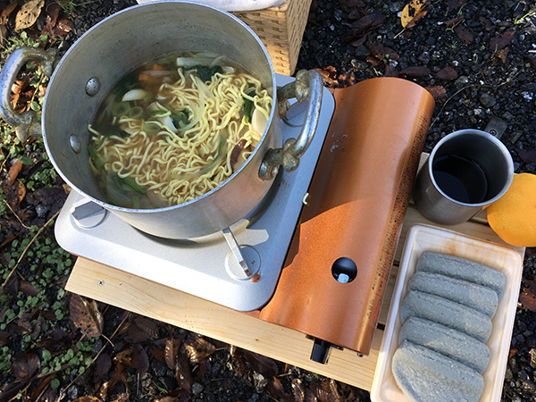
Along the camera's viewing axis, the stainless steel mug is 51.5 centimeters out.
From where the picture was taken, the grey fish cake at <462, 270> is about 48.6 centimeters away.
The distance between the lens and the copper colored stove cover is 45.4 centimeters.
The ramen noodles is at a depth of 47.9 centimeters.
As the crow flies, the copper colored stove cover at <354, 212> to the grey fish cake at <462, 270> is 13.3 centimeters.
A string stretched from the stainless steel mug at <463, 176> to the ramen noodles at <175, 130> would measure 30.4 centimeters.
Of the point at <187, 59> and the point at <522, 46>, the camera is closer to the point at <187, 59>.
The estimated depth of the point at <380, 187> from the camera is 45.8 centimeters.
